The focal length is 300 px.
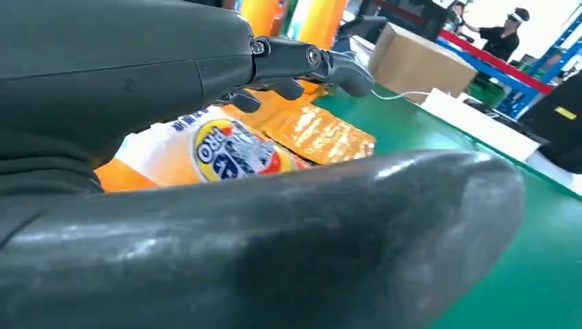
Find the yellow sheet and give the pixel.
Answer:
(315, 130)

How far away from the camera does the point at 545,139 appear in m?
0.798

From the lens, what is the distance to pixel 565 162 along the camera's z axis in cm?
77.0

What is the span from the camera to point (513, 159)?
646 mm
